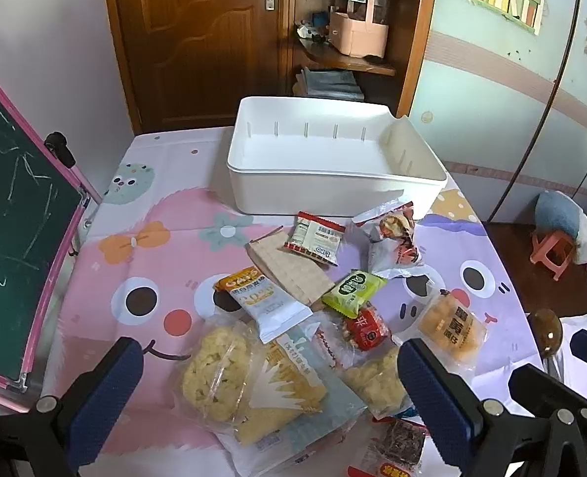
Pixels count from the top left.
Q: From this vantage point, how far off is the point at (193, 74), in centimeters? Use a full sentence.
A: The range from the camera to the point at (193, 74) is 137.6 cm.
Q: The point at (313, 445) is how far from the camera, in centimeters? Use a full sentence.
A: The range from the camera to the point at (313, 445) is 23.5 cm.
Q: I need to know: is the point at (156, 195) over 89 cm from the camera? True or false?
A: False.
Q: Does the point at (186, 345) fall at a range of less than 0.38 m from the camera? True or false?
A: True.
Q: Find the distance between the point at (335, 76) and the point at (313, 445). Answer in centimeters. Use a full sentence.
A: In the real scene, the point at (335, 76) and the point at (313, 445) are separated by 143.2 cm, point to point.
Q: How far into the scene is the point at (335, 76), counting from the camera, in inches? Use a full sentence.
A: The camera is separated from the point at (335, 76) by 50.6 in.
